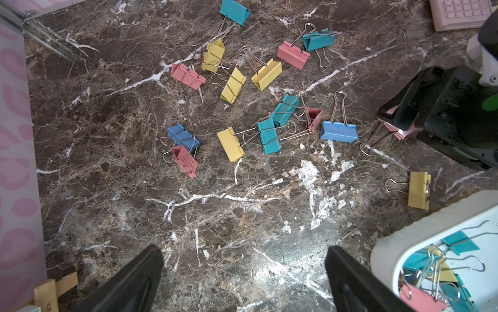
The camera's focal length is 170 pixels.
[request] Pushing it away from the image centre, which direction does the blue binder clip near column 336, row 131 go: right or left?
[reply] right
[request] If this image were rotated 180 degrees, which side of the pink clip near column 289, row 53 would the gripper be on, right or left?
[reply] right
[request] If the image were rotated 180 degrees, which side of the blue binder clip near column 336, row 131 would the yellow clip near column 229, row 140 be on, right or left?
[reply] right
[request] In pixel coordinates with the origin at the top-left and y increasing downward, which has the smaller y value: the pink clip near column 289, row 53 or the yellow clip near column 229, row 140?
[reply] the pink clip
